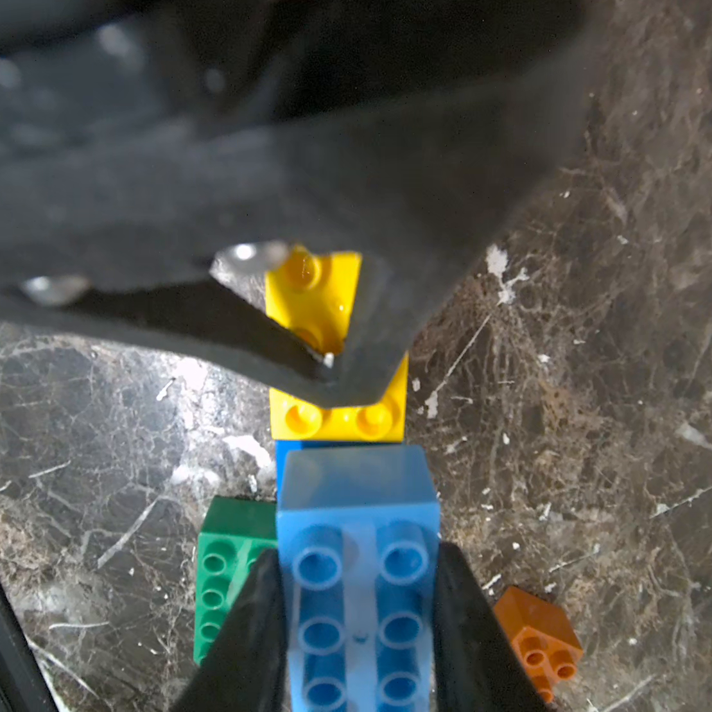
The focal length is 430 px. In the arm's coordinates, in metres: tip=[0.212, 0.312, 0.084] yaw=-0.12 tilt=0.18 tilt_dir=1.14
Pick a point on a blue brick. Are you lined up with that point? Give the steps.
Blue brick: pixel (357, 520)
Going straight down, the gripper lands at: (360, 573)
Error right in the image: about 0.000 m
Error up in the image: about 0.017 m
Image right, in the arm's axes = (cos(yaw), sin(yaw)) = (cos(-0.12), sin(-0.12)) = (0.993, -0.120)
Image up, in the arm's axes = (-sin(yaw), cos(yaw)) = (0.120, 0.993)
Move = error right * image right + error up * image up = 0.000 * (0.993, -0.120) + 0.017 * (0.120, 0.993) = (0.002, 0.017) m
New position = tip + move = (0.212, 0.312) + (0.002, 0.017) = (0.214, 0.329) m
Distance to move = sqrt(0.002^2 + 0.017^2) = 0.017 m
Lined up (within 0.02 m)? 0.017 < 0.02, so yes
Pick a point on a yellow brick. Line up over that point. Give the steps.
Yellow brick: pixel (311, 287)
Going straight down, the gripper lands at: (360, 573)
Error right in the image: about -0.010 m
Error up in the image: about 0.056 m
Image right, in the arm's axes = (cos(yaw), sin(yaw)) = (cos(-0.12), sin(-0.12)) = (0.993, -0.120)
Image up, in the arm's axes = (-sin(yaw), cos(yaw)) = (0.120, 0.993)
Move = error right * image right + error up * image up = -0.010 * (0.993, -0.120) + 0.056 * (0.120, 0.993) = (-0.003, 0.057) m
New position = tip + move = (0.212, 0.312) + (-0.003, 0.057) = (0.209, 0.369) m
Distance to move = sqrt((-0.003)^2 + 0.057^2) = 0.057 m
Lined up already (within 0.02 m)? 0.057 >= 0.02, so no
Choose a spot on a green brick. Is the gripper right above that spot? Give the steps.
Green brick: pixel (238, 528)
Going straight down, the gripper lands at: (360, 573)
Error right in the image: about -0.042 m
Error up in the image: about -0.040 m, after correcting for the viewing angle (in raw pixels, the point is above the landing spot)
Image right, in the arm's axes = (cos(yaw), sin(yaw)) = (cos(-0.12), sin(-0.12)) = (0.993, -0.120)
Image up, in the arm's axes = (-sin(yaw), cos(yaw)) = (0.120, 0.993)
Move = error right * image right + error up * image up = -0.042 * (0.993, -0.120) + (-0.040) * (0.120, 0.993) = (-0.047, -0.035) m
New position = tip + move = (0.212, 0.312) + (-0.047, -0.035) = (0.165, 0.277) m
Distance to move = sqrt((-0.047)^2 + (-0.035)^2) = 0.059 m
Lined up (within 0.02 m)? 0.059 >= 0.02, so no
